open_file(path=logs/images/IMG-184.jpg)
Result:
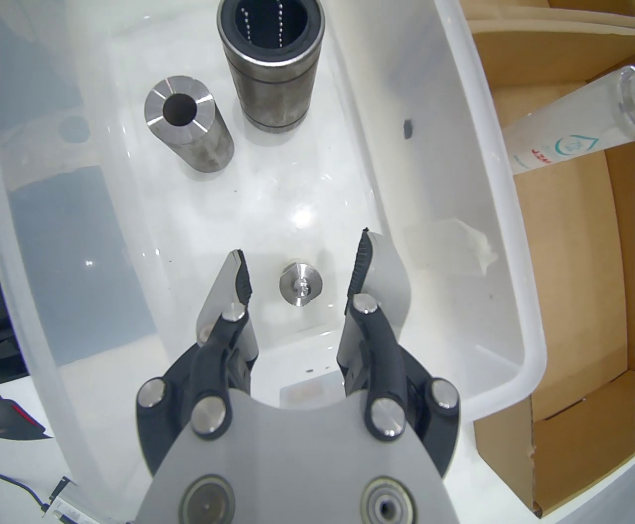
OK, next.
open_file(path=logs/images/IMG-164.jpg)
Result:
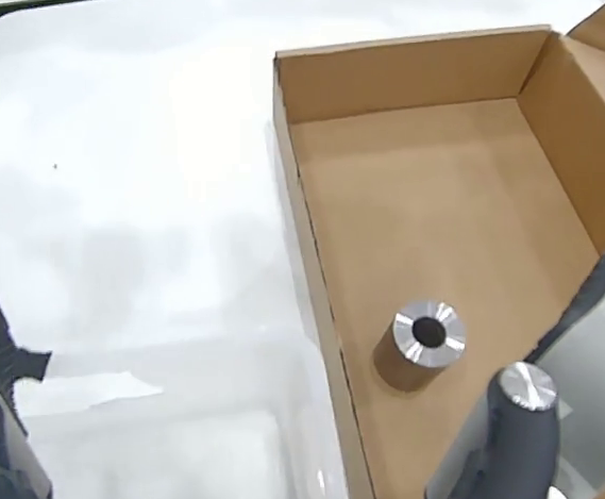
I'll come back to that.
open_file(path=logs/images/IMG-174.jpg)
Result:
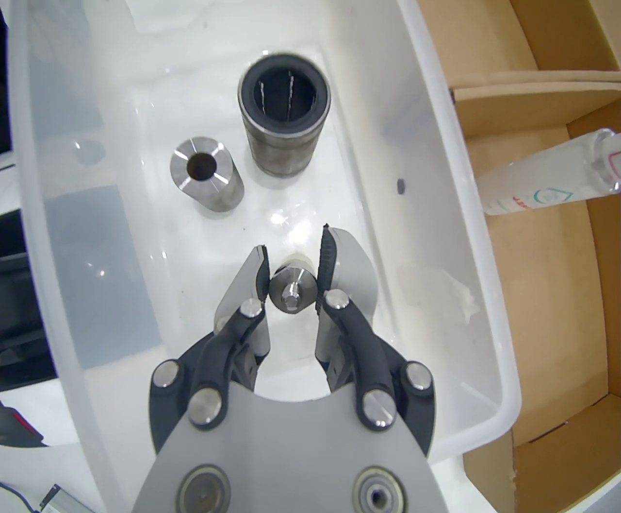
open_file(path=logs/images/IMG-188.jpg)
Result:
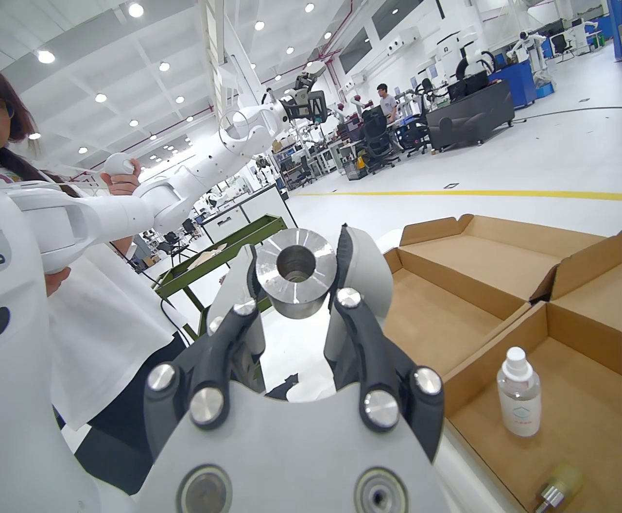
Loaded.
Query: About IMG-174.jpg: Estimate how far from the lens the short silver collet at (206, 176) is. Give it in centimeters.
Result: 15.8 cm
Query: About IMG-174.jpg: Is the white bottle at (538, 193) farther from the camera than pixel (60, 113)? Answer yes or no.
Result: yes
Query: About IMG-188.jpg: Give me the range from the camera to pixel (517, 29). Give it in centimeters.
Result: 334.7 cm
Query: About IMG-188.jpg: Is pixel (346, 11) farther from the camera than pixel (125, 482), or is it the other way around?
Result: pixel (346, 11)
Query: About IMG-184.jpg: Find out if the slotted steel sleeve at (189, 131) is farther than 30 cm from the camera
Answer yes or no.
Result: no
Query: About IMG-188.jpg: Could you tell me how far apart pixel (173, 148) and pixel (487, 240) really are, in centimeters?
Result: 806.4 cm
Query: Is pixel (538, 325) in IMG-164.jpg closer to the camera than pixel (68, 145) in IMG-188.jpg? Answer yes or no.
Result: yes
